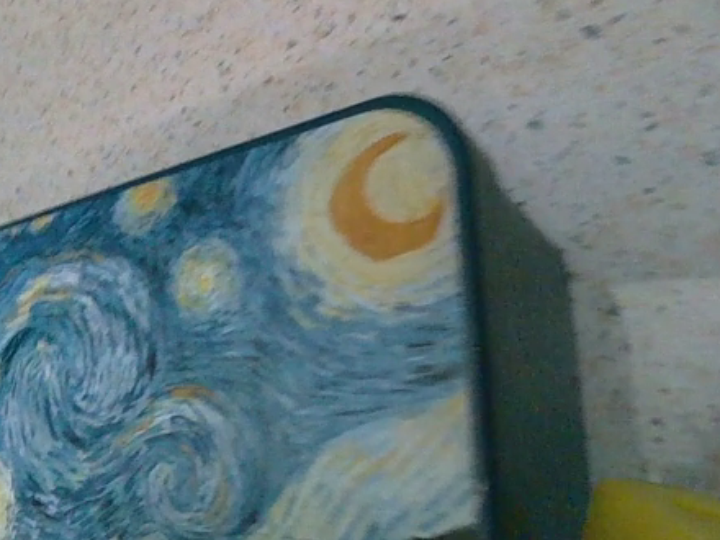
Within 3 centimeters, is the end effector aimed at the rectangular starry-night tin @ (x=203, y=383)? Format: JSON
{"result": true}
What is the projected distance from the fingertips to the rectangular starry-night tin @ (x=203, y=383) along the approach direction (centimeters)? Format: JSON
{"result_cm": 2.4}
